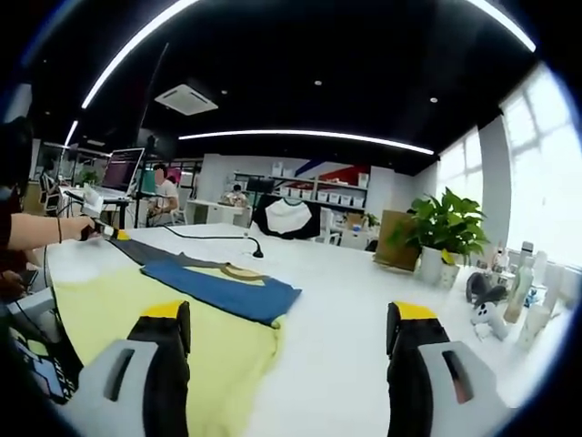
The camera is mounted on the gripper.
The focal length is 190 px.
**quick q: point (162, 315) farther from cam than the potted plant seen at (441, 228)?**
no

**Next: point (193, 102) or point (386, 363), which is closer to the camera?**
point (386, 363)

**Which is further into the scene, point (240, 193) or point (180, 332)?**
point (240, 193)

**what depth is point (219, 359) at
Give it in millimetres. A rough figure will do.**
167mm

**Give the depth of point (376, 322) relative to the camera. Give it in millimetres. A rough figure will do.**
293mm

**Taking depth into account, what's the distance between the potted plant seen at (441, 228) and point (193, 102) (millimetres)? A rough figure will do.**
3668mm

**How distant is point (240, 193) from point (162, 315) (millimetres)? A rough figure will do.**
4757mm

